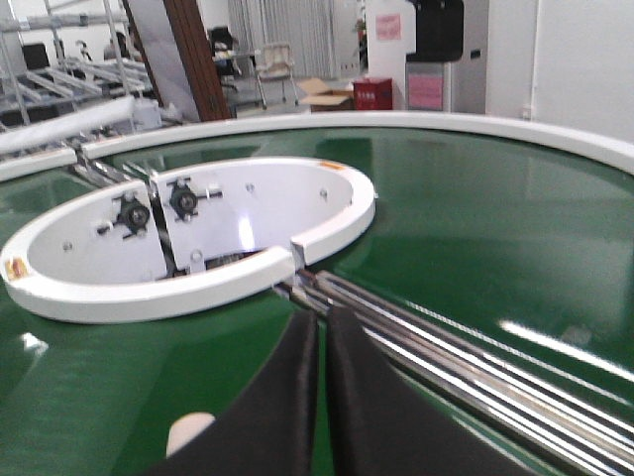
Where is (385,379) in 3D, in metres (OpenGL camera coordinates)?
(0.011, -0.027, -0.084)

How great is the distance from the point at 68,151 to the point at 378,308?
3.994ft

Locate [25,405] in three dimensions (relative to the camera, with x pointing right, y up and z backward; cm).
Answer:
(-30.2, -18.8, -50.7)

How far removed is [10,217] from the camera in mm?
1064

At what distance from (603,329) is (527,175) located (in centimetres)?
53.0

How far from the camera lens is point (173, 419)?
470 millimetres

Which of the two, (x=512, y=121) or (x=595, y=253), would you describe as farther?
(x=512, y=121)

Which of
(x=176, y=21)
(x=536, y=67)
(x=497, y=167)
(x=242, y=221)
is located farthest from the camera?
(x=536, y=67)

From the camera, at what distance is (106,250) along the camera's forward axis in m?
1.006

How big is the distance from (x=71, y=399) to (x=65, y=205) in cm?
55.5

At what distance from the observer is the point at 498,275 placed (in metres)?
0.654

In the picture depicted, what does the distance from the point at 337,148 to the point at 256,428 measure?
51.74 inches

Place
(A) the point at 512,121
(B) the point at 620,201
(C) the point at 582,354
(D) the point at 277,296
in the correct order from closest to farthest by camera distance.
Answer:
(C) the point at 582,354 < (D) the point at 277,296 < (B) the point at 620,201 < (A) the point at 512,121

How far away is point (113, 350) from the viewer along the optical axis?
0.579 meters

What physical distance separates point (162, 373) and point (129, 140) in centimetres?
118.8

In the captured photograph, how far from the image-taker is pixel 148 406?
491mm

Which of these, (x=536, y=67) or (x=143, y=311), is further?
(x=536, y=67)

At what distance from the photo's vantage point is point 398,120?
59.98 inches

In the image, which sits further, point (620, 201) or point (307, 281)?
point (620, 201)

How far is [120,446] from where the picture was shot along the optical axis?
44.7cm

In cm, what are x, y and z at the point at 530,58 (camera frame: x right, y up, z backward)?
(142.9, 110.8, -332.9)

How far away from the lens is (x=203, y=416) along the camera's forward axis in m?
0.416
